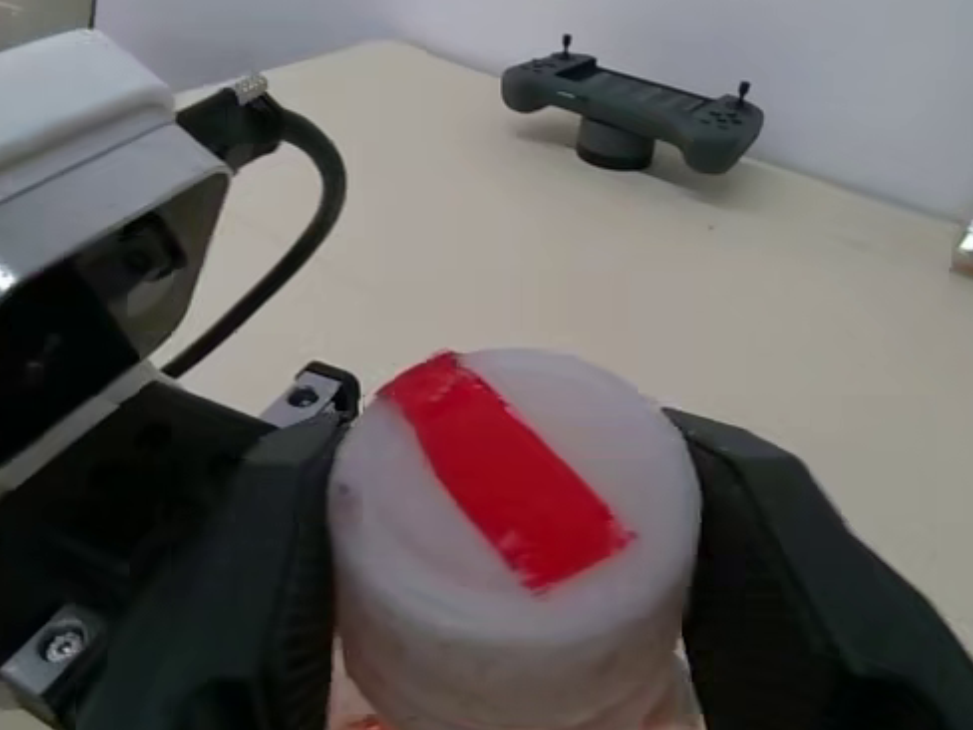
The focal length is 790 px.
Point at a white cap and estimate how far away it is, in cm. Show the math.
Position in the image: (509, 663)
Opposite edges: (335, 560), (692, 560)
Apparent size = 692 - 335 = 357 px
Physical size: about 3.5 cm
Distance = focal length * physical size / apparent size = 790 * 3.5 / 357 = 7.7 cm
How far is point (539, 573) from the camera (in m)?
0.073
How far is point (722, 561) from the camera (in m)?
0.075
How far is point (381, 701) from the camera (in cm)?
8.3
